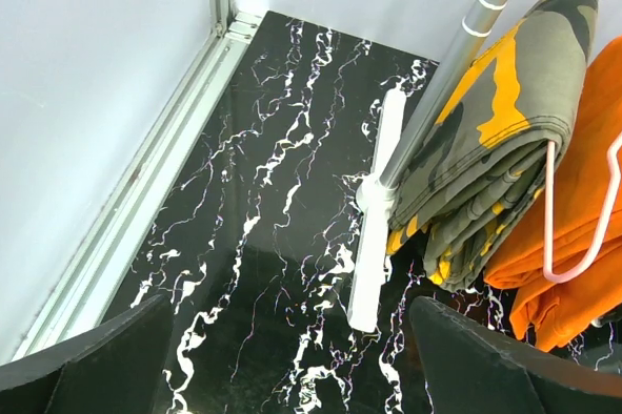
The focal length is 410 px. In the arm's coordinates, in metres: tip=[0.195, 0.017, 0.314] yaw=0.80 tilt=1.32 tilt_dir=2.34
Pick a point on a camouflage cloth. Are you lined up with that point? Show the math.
Camouflage cloth: pixel (473, 181)
Going straight down, the gripper lands at: (265, 403)
Gap right in the picture ≈ 0.170 m
Gap up in the picture ≈ 0.172 m
Picture right, in the arm's axes = (cos(yaw), sin(yaw)) = (cos(0.80), sin(0.80)) = (0.697, 0.717)
Picture up, in the arm's axes = (-sin(yaw), cos(yaw)) = (-0.717, 0.697)
Move = gap right × picture right + gap up × picture up = 0.170 × (0.697, 0.717) + 0.172 × (-0.717, 0.697) = (-0.005, 0.242) m
Goal = tip + move = (0.195, 0.017) + (-0.005, 0.242) = (0.190, 0.259) m
Length of the move = √((-0.005)² + 0.242²) = 0.242 m
Lined up (within 0.02 m)? 0.242 ≥ 0.02, so no
